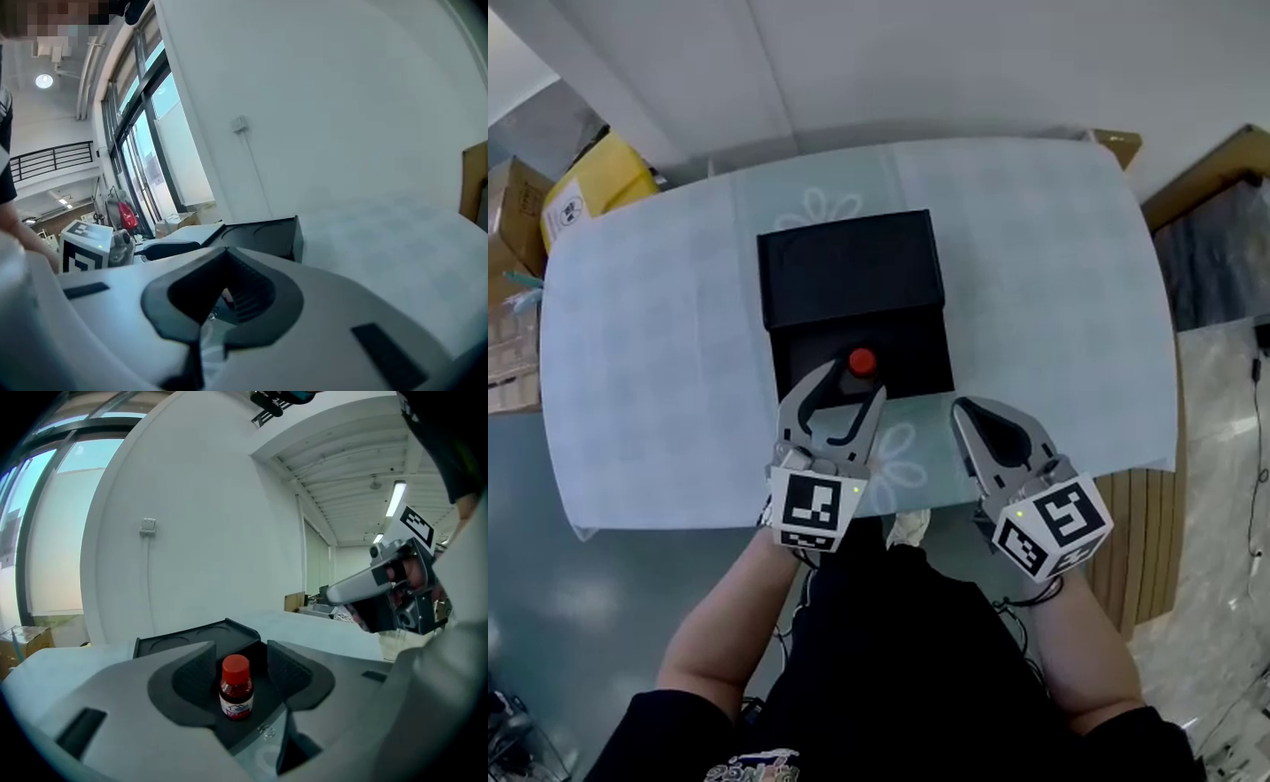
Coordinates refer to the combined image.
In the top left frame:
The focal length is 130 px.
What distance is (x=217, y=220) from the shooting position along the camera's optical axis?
1.61 m

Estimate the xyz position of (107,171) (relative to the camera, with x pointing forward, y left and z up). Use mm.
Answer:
(2377, 3432, 530)

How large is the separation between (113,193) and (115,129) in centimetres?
139.8

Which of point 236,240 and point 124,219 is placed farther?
point 124,219

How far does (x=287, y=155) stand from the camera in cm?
67.1

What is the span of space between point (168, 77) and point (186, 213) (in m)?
1.68

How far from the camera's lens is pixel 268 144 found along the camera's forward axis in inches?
27.34

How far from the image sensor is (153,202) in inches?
76.79

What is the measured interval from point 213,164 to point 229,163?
0.12 metres

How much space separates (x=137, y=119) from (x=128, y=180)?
130.2 centimetres

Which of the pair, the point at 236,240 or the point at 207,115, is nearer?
the point at 236,240

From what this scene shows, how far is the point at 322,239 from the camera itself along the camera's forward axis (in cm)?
32.7

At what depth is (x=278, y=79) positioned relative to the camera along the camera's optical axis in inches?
21.39

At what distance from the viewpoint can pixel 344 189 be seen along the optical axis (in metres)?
0.61

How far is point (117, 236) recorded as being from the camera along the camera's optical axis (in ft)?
0.46

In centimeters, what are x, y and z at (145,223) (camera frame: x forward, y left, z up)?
(237.4, 203.1, -61.8)

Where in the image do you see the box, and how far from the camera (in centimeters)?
(258, 232), 34.6 centimeters

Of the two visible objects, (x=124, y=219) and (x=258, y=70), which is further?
(x=124, y=219)
